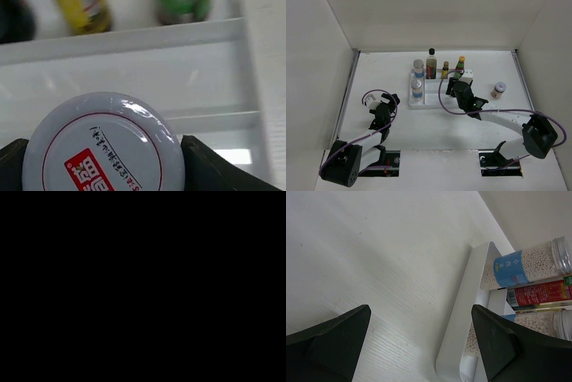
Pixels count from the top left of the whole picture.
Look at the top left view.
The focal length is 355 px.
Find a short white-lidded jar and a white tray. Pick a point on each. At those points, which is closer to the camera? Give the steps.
Short white-lidded jar: at (102, 173), depth: about 12.0 cm
White tray: at (99, 43), depth: about 32.9 cm
Depths: 12.0 < 32.9
Closer to the camera: short white-lidded jar
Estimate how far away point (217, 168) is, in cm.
10.3
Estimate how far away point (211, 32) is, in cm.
31.3
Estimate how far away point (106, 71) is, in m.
0.330
